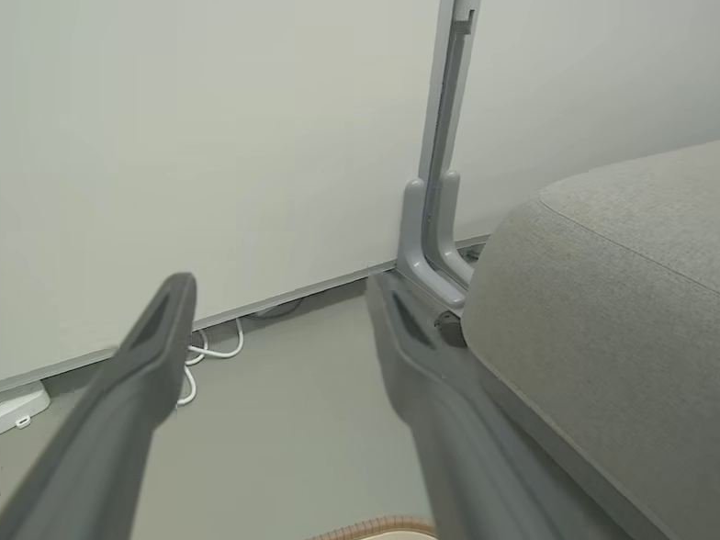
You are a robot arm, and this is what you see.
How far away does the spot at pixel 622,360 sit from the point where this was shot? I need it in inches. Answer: 17.8 inches.
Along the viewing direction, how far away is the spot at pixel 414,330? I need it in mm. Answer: 89 millimetres.
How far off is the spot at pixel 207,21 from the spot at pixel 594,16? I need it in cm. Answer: 70.0 centimetres.
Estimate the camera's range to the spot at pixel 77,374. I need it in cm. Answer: 70.4 centimetres.
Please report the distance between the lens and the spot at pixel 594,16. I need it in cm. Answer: 83.3 centimetres.
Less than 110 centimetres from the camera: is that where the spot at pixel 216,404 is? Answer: Yes.
